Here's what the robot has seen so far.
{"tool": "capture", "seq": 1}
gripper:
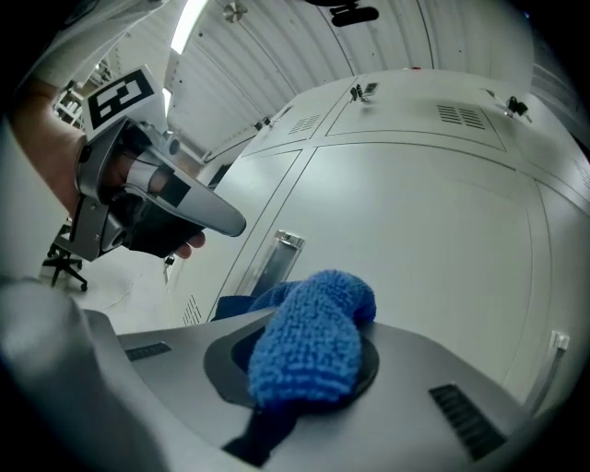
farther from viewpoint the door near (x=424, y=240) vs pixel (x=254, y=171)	pixel (x=254, y=171)
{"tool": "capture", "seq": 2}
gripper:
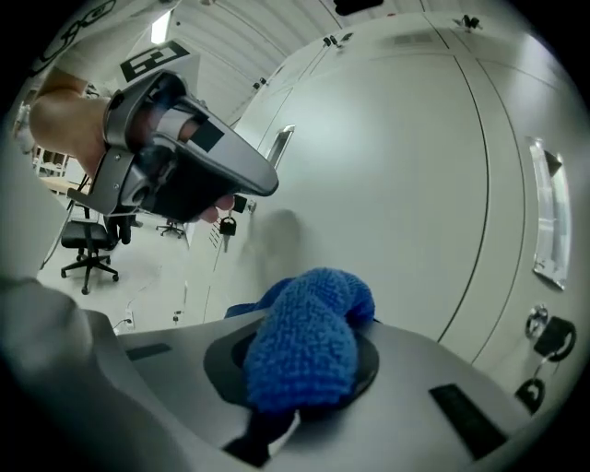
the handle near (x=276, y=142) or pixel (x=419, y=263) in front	pixel (x=419, y=263)
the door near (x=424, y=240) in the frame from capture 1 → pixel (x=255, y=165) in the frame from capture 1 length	0.32 m
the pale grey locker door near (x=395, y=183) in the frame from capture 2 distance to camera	0.08 m
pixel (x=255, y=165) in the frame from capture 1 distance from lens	0.28 m
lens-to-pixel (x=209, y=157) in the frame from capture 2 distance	0.08 m
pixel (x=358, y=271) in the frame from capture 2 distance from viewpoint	0.09 m
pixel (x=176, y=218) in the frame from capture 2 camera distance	0.11 m
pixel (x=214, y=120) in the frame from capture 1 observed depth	2.17 m
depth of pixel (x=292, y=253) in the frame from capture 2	0.13 m
